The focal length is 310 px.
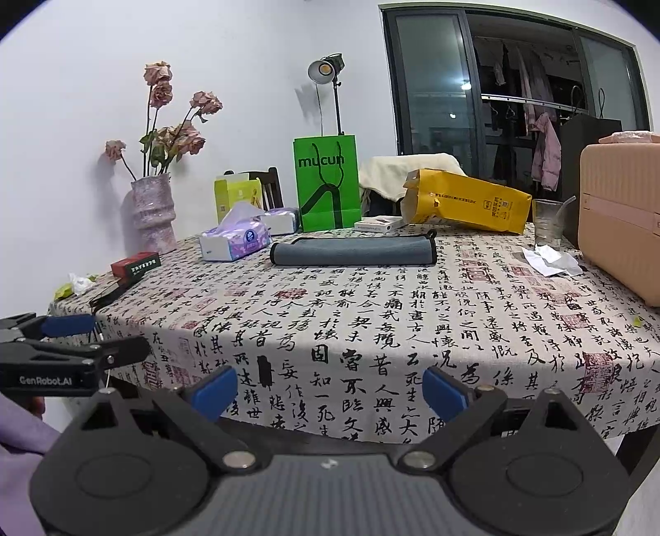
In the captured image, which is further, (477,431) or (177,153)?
(177,153)

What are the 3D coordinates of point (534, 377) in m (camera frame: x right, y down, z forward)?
(0.186, 0.075, 0.230)

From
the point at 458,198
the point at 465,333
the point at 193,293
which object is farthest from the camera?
the point at 458,198

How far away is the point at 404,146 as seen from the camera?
2.070 m

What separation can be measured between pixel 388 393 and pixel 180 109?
1204 mm

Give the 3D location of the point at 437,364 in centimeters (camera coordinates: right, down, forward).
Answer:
(9.5, 6.2, 26.0)

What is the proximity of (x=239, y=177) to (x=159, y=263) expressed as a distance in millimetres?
388

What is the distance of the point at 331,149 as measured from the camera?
2.548ft

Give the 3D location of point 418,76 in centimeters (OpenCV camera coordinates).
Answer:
(66.2, -169.1, 185.2)

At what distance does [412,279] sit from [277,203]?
128.1 centimetres

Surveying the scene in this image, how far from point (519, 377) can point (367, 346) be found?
0.488 feet

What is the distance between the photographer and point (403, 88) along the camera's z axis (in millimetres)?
1893

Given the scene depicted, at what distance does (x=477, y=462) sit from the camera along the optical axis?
0.165ft

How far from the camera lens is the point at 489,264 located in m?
0.476

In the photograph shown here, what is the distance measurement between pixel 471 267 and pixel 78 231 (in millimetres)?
938

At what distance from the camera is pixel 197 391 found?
0.097 m

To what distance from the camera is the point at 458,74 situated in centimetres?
173.4

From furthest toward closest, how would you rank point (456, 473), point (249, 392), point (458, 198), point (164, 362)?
point (458, 198) → point (164, 362) → point (249, 392) → point (456, 473)

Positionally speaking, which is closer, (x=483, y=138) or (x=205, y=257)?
(x=205, y=257)

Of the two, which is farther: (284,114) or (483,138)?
(483,138)

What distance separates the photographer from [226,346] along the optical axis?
0.332m

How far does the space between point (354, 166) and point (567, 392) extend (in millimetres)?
759

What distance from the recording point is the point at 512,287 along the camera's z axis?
38.0cm
